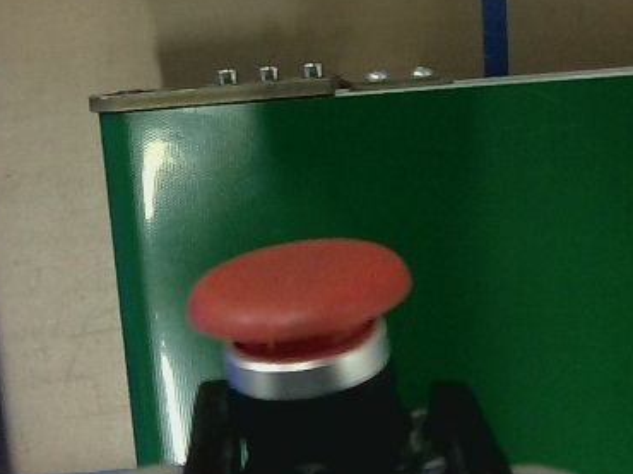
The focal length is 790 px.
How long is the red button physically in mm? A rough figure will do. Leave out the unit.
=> 43
